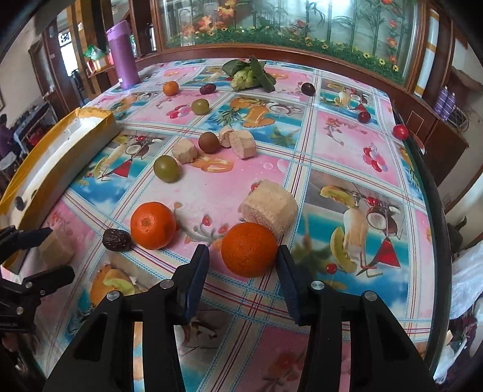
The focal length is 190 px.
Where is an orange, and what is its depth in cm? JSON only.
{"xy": [249, 245], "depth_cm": 10.3}
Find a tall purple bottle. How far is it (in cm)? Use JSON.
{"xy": [126, 74], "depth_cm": 35.8}
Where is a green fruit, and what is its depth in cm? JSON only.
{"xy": [166, 169], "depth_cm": 15.8}
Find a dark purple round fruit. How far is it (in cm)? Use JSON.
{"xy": [307, 89], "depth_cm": 28.2}
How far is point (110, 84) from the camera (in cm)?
141.2
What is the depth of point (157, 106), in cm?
27.4
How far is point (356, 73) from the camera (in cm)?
72.3
